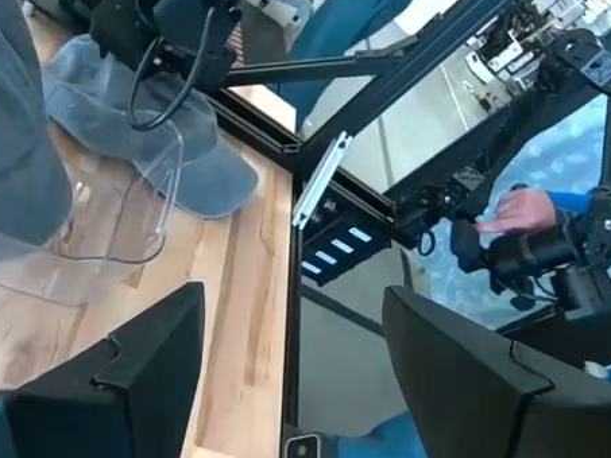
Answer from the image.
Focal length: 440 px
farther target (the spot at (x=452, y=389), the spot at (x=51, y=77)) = The spot at (x=51, y=77).
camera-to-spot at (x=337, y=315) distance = 2021 millimetres.
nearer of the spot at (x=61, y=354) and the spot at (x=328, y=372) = The spot at (x=61, y=354).
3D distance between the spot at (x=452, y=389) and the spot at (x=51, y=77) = 470 millimetres.
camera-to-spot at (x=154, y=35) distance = 374 millimetres.
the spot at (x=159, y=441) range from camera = 72 millimetres.
